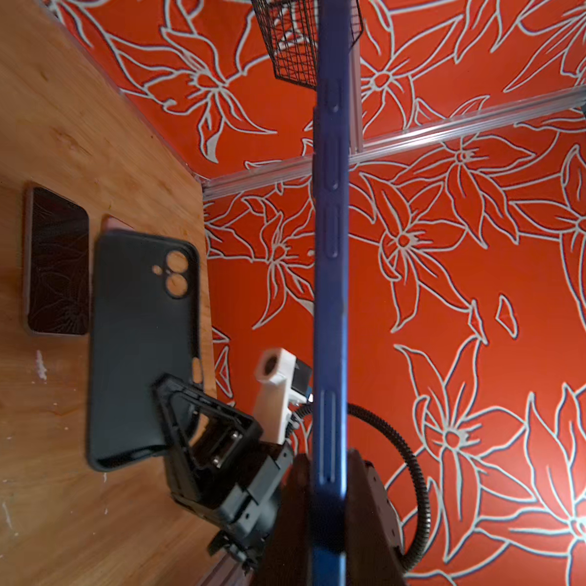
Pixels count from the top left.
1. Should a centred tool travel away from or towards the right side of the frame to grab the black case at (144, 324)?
away from
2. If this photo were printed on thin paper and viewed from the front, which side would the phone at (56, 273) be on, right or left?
left
